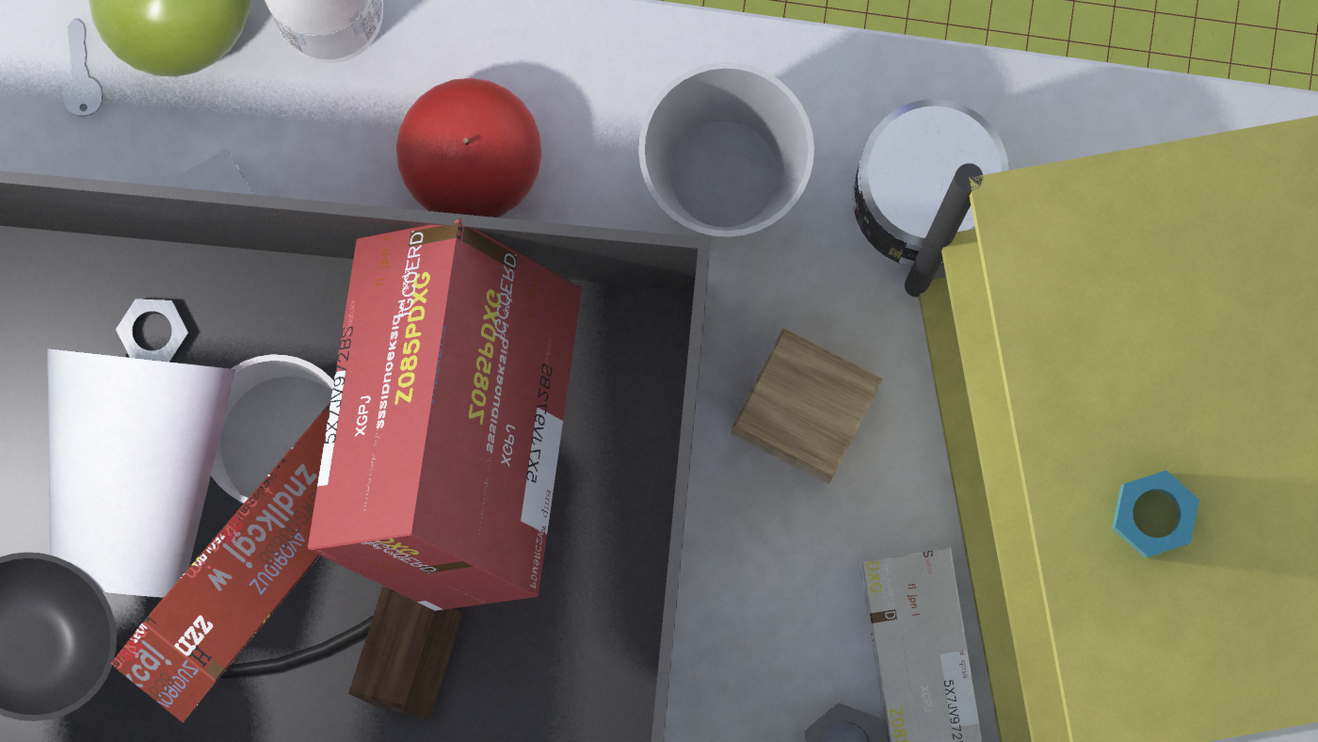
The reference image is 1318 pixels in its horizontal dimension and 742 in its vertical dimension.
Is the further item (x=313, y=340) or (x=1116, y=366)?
(x=313, y=340)

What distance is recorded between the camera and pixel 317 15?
261.0 cm

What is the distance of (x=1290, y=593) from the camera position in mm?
2235

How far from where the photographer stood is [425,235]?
2522 millimetres

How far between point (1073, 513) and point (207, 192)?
497mm

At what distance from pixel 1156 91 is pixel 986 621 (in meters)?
0.288

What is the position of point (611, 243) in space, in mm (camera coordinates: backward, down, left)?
(-2527, -61, 23)

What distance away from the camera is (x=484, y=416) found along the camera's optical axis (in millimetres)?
2507

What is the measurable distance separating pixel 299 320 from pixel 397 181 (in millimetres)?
88

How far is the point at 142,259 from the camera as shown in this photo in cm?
273.0

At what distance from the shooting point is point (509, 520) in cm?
251.2

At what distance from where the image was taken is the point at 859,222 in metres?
2.714

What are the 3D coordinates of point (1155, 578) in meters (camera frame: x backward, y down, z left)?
(-2.236, 0.087, -0.209)

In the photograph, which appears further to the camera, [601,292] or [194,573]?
[601,292]

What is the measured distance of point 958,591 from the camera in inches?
107.02

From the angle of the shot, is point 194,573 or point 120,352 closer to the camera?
point 194,573

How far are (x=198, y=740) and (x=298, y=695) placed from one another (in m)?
0.056
